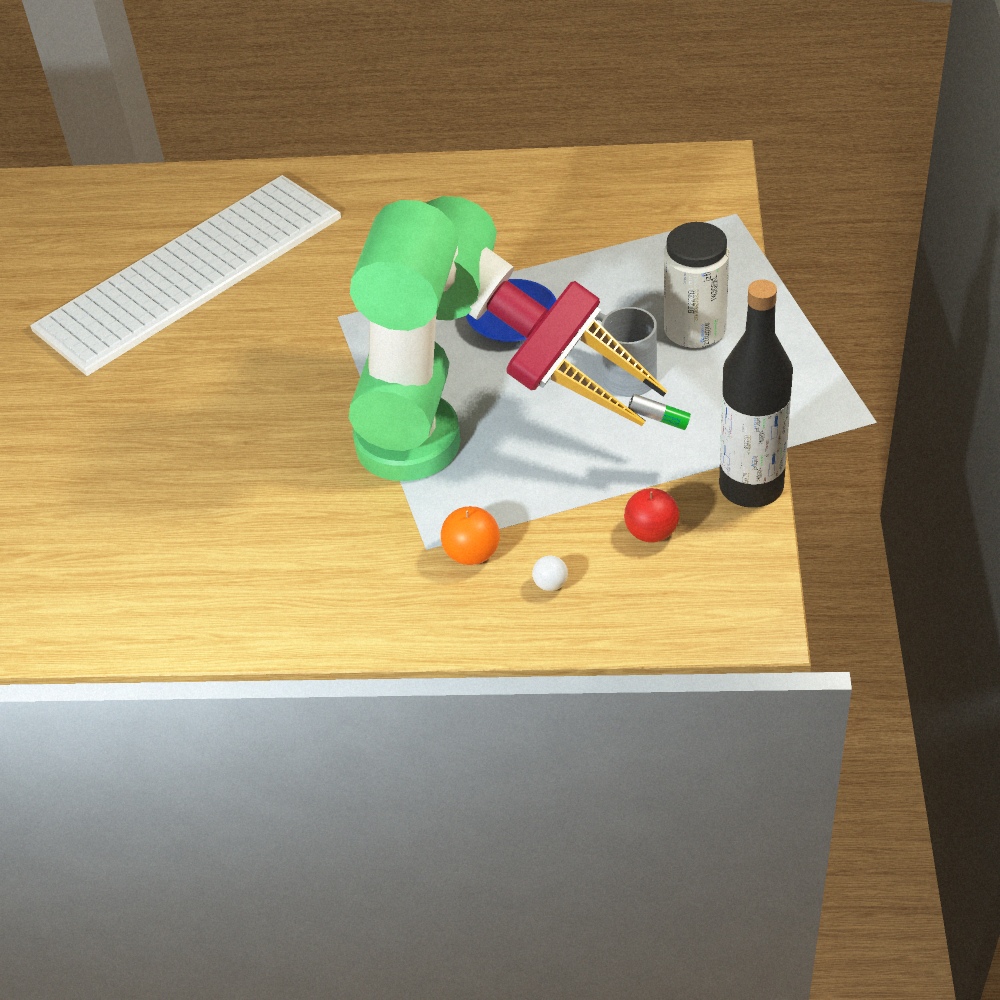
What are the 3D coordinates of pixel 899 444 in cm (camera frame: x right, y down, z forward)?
(66.2, -9.2, 284.3)

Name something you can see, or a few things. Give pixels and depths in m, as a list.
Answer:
- bottle (755, 407): 1.878 m
- mug (635, 342): 2.071 m

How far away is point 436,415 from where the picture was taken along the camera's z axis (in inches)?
82.18

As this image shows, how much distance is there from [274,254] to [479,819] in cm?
93.4

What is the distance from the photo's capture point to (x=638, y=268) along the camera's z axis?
2.300m

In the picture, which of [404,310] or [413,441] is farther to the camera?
[413,441]

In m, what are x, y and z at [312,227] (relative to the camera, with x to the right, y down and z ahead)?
(-0.261, -0.379, 2.387)

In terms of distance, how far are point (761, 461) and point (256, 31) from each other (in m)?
2.767

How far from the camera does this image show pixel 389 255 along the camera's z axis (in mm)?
1827

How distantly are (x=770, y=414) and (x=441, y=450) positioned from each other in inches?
15.87

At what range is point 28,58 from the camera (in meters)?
4.288

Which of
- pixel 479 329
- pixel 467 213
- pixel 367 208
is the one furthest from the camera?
pixel 367 208

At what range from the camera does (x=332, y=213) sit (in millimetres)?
2404

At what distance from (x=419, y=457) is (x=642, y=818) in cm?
52.9

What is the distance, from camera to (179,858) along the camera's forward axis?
72.88 inches

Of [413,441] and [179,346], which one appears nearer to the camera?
[413,441]

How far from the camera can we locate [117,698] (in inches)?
64.48

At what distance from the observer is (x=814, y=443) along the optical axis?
3210 mm
